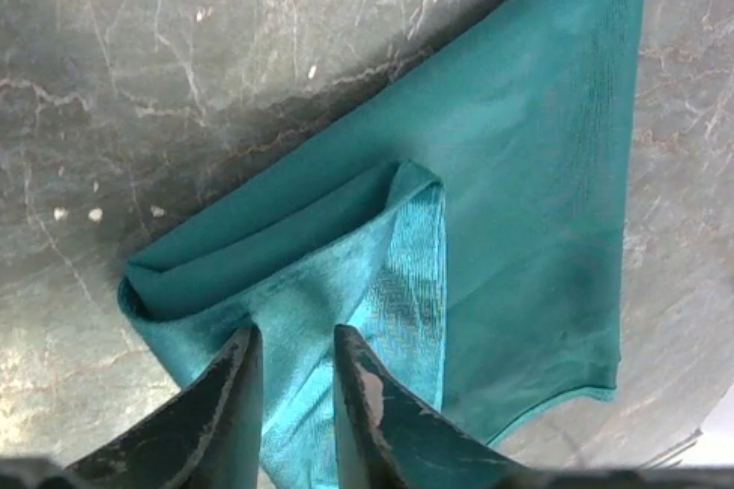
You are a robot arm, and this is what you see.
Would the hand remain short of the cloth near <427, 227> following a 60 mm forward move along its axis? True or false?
False
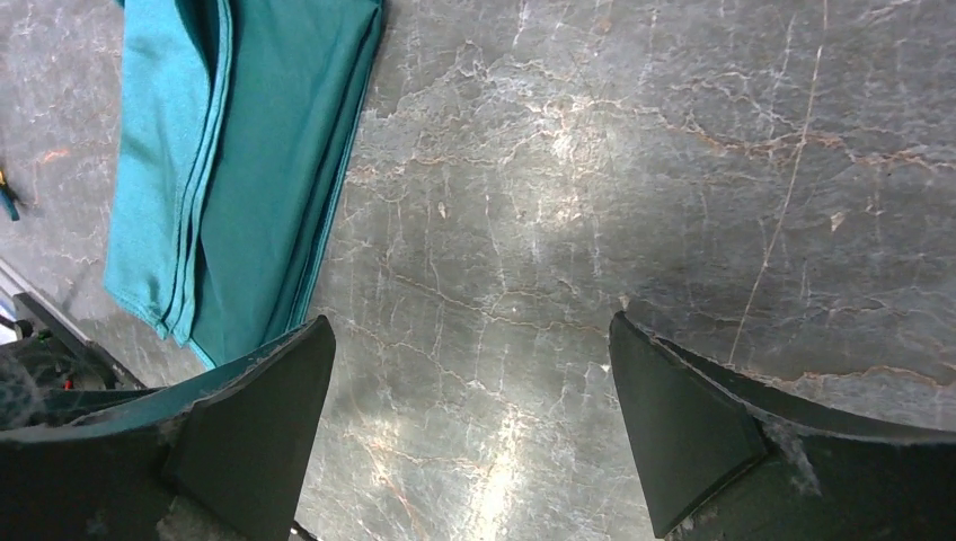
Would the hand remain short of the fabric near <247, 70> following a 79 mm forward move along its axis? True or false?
True
